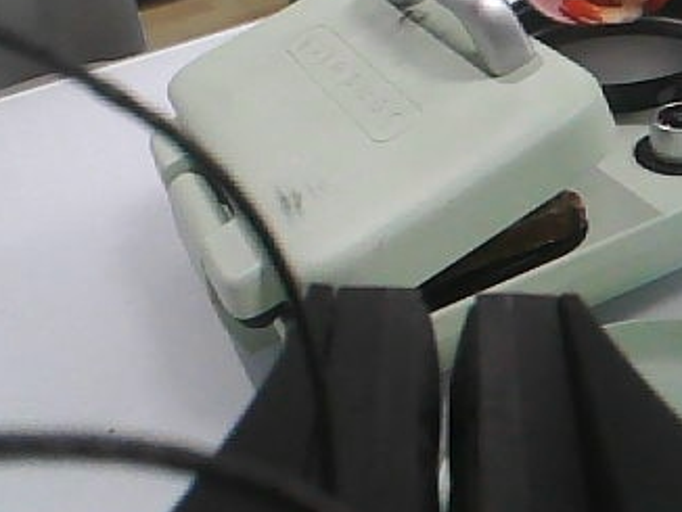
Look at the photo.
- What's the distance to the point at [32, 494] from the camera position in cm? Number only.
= 49.8
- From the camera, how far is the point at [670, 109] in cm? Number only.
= 50.3
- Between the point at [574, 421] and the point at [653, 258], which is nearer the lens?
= point at [574, 421]
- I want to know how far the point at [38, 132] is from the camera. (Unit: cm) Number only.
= 82.2
